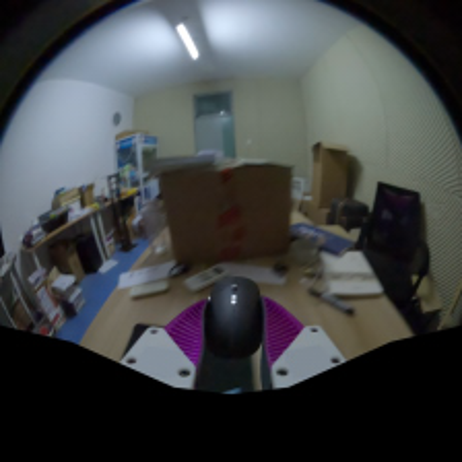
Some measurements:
Question: What's the range from the camera to the mouse?
Answer: 122 mm

Question: Find the true width of the cardboard box @ 240,211.
Answer: 388 mm

Question: Estimate how far from the lens the cardboard box @ 240,211 is.
Answer: 540 mm

